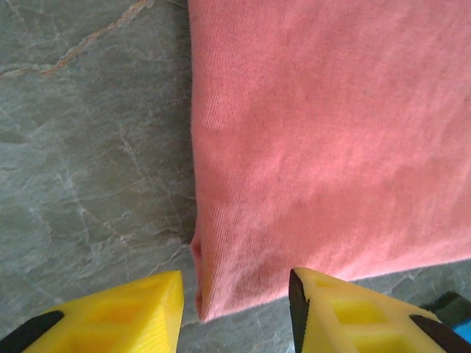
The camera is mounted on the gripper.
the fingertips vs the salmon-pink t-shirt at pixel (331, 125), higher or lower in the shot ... Lower.
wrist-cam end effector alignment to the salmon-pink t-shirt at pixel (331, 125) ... Right: 0.035m, up: 0.043m.
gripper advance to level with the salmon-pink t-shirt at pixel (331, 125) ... 0.035m.
